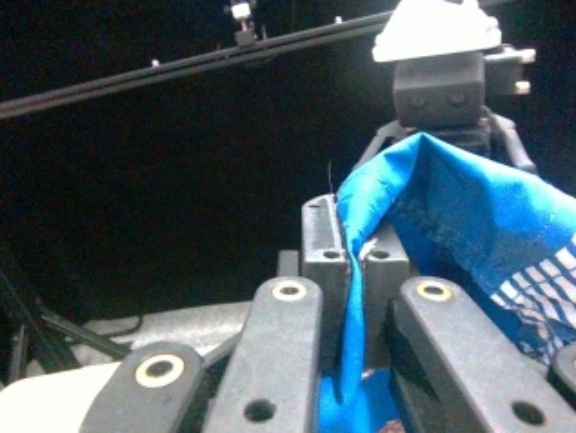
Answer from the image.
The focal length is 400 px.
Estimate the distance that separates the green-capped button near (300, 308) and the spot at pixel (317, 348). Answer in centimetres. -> I don't see a green-capped button.
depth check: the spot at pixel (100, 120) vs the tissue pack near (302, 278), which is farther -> I don't see the tissue pack anywhere in the frame.
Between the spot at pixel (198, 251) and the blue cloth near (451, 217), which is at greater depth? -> The spot at pixel (198, 251).
